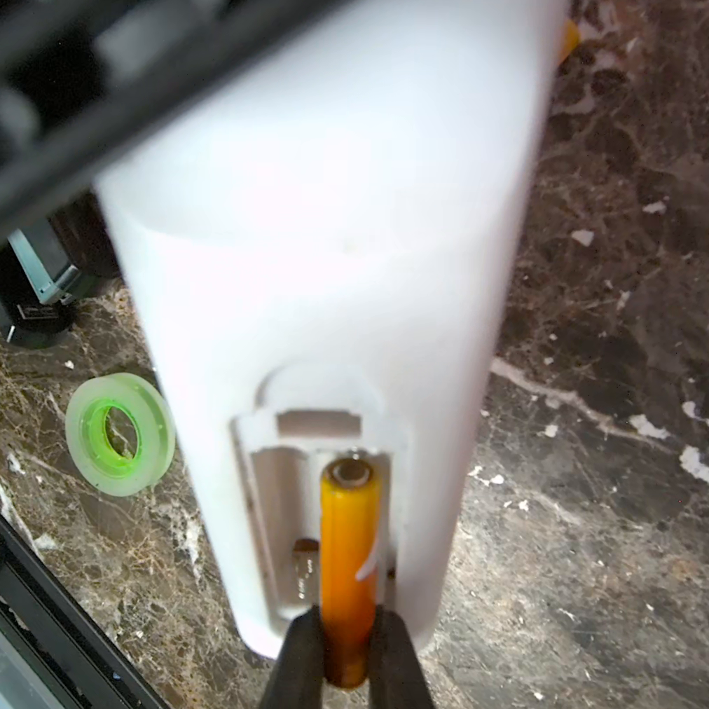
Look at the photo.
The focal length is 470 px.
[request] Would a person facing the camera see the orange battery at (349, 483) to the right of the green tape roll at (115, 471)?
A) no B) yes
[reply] A
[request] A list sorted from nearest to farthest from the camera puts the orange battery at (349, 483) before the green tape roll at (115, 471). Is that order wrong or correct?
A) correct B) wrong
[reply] A
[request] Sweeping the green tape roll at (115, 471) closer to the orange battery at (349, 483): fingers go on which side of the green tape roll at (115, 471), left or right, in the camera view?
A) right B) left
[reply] B
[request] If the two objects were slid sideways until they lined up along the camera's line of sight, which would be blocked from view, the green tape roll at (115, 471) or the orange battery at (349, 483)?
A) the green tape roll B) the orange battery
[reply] A
